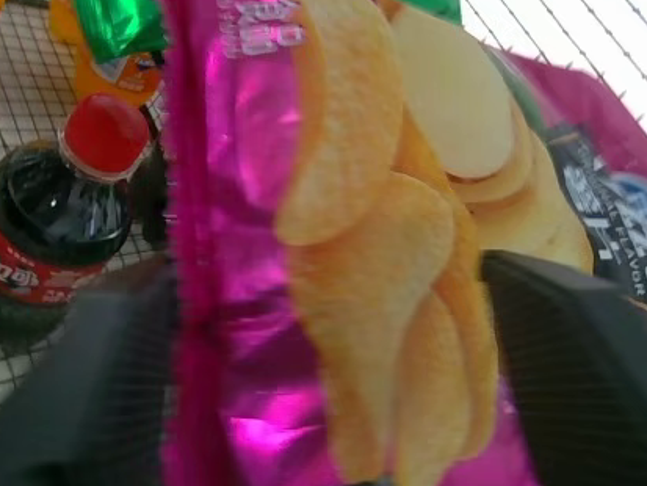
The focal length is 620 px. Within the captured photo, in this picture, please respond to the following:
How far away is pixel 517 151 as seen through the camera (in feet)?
0.497

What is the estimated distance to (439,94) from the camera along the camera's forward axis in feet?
0.450

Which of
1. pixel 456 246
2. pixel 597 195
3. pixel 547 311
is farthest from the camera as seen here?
pixel 597 195

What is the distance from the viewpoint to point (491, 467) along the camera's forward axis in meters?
0.118

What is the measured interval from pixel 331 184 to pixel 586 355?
49 mm

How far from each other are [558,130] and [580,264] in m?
0.045

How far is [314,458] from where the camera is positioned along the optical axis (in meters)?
0.101

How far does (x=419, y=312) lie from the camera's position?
0.362ft

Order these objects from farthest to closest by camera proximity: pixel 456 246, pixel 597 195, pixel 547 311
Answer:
1. pixel 597 195
2. pixel 456 246
3. pixel 547 311

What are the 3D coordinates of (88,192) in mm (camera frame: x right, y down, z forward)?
(-94, -20, 240)

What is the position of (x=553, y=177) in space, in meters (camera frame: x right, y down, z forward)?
(0.058, -0.016, 0.161)

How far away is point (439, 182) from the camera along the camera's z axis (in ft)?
0.407

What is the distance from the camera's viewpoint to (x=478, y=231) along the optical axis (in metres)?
0.130

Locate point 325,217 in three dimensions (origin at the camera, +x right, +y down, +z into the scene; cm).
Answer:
(0.0, -0.4, 10.5)

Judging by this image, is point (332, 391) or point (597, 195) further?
point (597, 195)

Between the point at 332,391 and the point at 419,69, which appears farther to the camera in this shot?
the point at 419,69

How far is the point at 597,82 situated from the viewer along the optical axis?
0.697ft

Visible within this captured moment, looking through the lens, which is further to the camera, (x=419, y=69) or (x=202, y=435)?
(x=419, y=69)

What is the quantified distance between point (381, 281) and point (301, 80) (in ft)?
0.126

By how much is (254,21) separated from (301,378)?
6.4 cm

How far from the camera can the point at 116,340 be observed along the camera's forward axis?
7.1 centimetres

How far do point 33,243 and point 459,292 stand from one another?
0.617 feet

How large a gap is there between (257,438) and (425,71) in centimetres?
8.5
